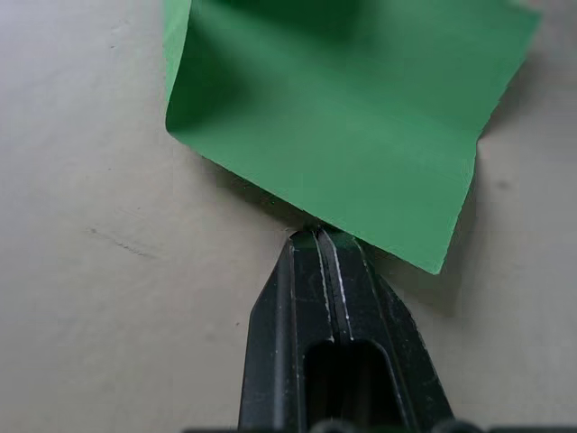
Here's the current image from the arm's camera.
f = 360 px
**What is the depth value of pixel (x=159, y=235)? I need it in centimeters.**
I'd say 9.7 cm.

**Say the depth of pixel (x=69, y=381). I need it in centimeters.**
The depth is 7.8 cm.

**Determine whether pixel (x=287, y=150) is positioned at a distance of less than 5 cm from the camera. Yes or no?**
no

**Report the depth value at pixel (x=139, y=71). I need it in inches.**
5.0 in or so.

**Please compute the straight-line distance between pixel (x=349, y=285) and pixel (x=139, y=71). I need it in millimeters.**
About 109 mm apart.

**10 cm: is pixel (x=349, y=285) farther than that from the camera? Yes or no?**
no

